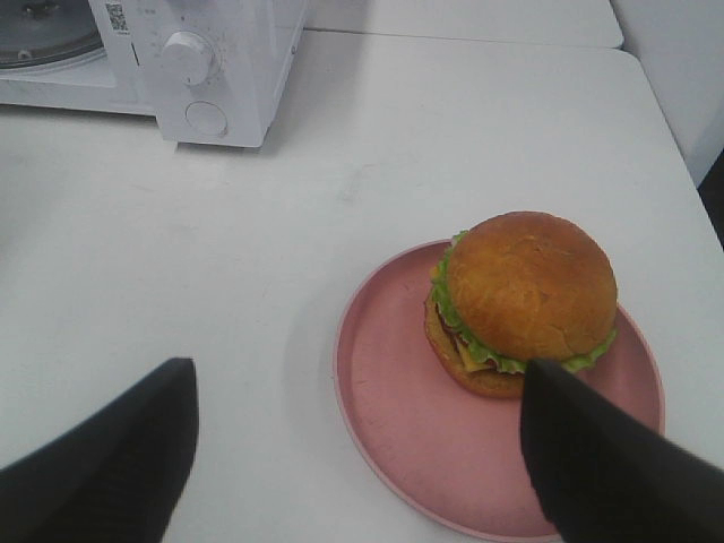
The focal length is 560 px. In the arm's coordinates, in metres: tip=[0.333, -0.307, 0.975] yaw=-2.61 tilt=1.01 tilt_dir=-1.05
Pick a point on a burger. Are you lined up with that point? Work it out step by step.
Burger: at (523, 301)
Spot straight below the gripper: below the picture
Gap right in the picture ≈ 0.097 m
Gap up in the picture ≈ 0.118 m
Picture right, in the arm's axes = (cos(yaw), sin(yaw)) = (cos(-2.61), sin(-2.61)) = (-0.862, -0.507)
Picture up, in the arm's axes = (-sin(yaw), cos(yaw)) = (0.507, -0.862)
Move = gap right × picture right + gap up × picture up = 0.097 × (-0.862, -0.507) + 0.118 × (0.507, -0.862) = (-0.024, -0.151) m
Target = tip + move = (0.333, -0.307) + (-0.024, -0.151) = (0.309, -0.458) m
Length of the move = √((-0.024)² + (-0.151)²) = 0.153 m
Lined up (within 0.02 m)? 0.153 ≥ 0.02, so no
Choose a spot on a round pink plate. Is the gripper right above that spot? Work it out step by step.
Round pink plate: at (396, 419)
Spot straight below the gripper: below the picture
Gap right in the picture ≈ 0.034 m
Gap up in the picture ≈ 0.085 m
Picture right, in the arm's axes = (cos(yaw), sin(yaw)) = (cos(-2.61), sin(-2.61)) = (-0.862, -0.507)
Picture up, in the arm's axes = (-sin(yaw), cos(yaw)) = (0.507, -0.862)
Move = gap right × picture right + gap up × picture up = 0.034 × (-0.862, -0.507) + 0.085 × (0.507, -0.862) = (0.014, -0.091) m
Target = tip + move = (0.333, -0.307) + (0.014, -0.091) = (0.347, -0.398) m
Length of the move = √(0.014² + (-0.091)²) = 0.092 m
Lined up (within 0.02 m)? 0.092 ≥ 0.02, so no
